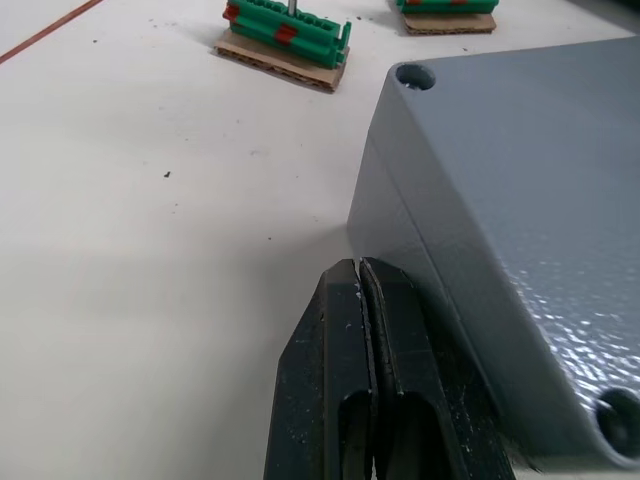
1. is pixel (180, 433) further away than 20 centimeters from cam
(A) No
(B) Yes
(A)
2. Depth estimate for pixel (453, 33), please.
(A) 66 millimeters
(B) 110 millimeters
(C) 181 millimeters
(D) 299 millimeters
(C)
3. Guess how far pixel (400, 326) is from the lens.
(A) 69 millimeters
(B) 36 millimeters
(A)
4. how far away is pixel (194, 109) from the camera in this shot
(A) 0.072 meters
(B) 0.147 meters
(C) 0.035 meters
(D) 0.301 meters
(B)
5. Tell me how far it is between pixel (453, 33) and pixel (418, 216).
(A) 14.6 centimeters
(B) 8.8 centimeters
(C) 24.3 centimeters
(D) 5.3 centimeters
(A)
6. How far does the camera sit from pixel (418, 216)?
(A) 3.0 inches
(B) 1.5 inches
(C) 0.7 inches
(A)
